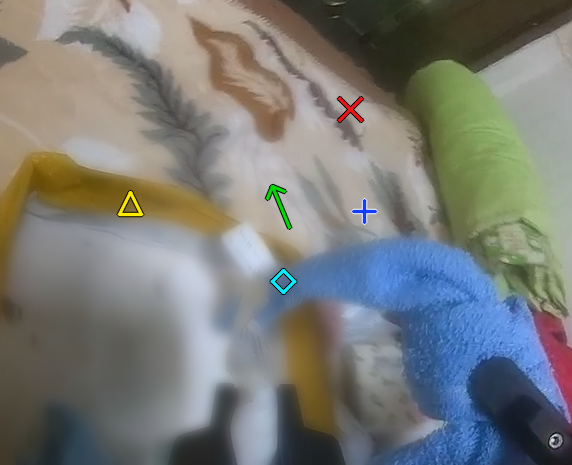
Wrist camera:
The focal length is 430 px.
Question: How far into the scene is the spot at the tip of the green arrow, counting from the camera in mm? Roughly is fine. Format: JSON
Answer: {"estimate_mm": 352}

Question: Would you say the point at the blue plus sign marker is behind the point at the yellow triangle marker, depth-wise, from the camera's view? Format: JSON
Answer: {"estimate": true}

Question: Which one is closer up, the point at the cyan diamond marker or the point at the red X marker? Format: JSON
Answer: {"estimate": "point at the cyan diamond marker"}

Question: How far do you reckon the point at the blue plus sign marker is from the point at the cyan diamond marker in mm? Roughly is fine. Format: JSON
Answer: {"estimate_mm": 344}

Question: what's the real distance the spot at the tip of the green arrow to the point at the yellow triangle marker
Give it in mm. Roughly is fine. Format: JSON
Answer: {"estimate_mm": 167}

